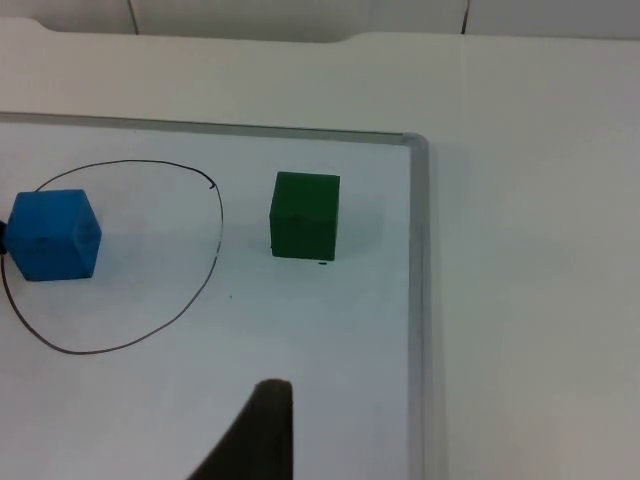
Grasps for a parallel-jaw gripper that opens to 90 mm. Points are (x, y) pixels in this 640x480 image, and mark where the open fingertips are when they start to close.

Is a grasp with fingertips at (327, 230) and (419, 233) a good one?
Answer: No

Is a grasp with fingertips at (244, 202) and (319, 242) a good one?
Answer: No

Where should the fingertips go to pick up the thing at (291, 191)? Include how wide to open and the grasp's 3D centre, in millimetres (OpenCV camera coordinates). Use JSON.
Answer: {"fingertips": [[262, 218], [352, 224]], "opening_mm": 72, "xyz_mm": [-10, -29, 487]}

